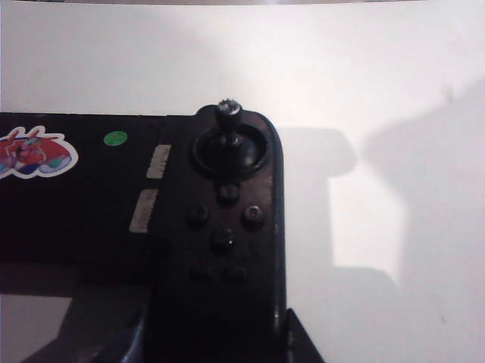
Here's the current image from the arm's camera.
If you crop this photo from the top edge downward, is the green light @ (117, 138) the last of the two to be cut away, compared with the remote control? No.
If the image were flipped top to bottom before planning, on which side, right or left, would the green light appear? Left.
